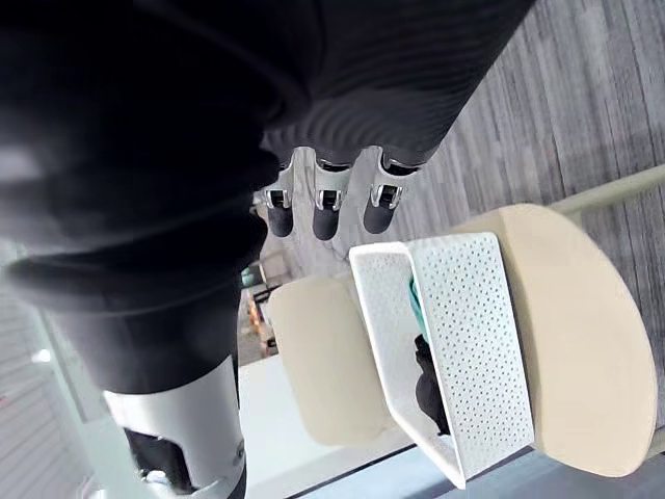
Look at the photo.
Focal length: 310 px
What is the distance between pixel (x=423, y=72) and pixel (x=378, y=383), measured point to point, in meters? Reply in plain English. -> The distance of pixel (x=423, y=72) from pixel (x=378, y=383) is about 0.694m.
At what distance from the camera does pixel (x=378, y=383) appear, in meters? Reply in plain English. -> The depth at pixel (x=378, y=383) is 0.680m.
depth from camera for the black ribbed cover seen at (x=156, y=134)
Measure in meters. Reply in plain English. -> The distance from the camera to the black ribbed cover seen at (x=156, y=134) is 0.044m.
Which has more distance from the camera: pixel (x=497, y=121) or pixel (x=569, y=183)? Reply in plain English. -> Of pixel (x=569, y=183) and pixel (x=497, y=121), the one farther from the camera is pixel (x=497, y=121).
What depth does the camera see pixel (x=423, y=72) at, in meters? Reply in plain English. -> Looking through the camera, pixel (x=423, y=72) is about 0.062m away.
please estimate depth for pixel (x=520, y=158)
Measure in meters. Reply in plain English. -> Looking through the camera, pixel (x=520, y=158) is about 0.813m away.
